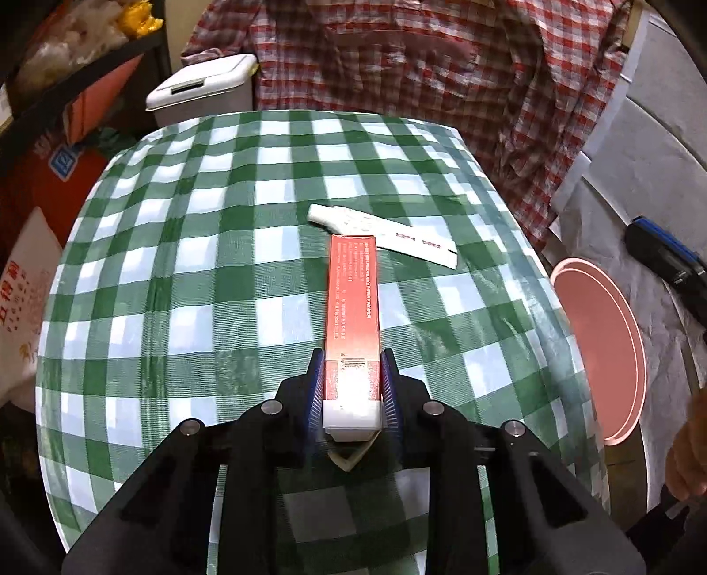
Operator: What's the distance from my viewpoint to the point at 491,165 (inches)? Round it.
Robot: Somewhere near 20 in.
Operator: If you measured from the camera, how much farther would the point at 423,244 be than the point at 313,372 (inches)? Round it.
Robot: Approximately 4 in.
Operator: Which has the lower depth value, the point at 417,434 or the point at 449,363?
Robot: That would be the point at 417,434.
Operator: Checking: how far is the point at 305,236 from my camera right now (inches)? Round it.
Robot: 7 in from the camera.
Operator: is the point at 240,405 further away than 3 in from cam
Reply YES or NO.
Robot: YES.
Operator: How far is the point at 313,372 to the point at 423,244 (inches)? Round it.
Robot: I'd say 5 in.
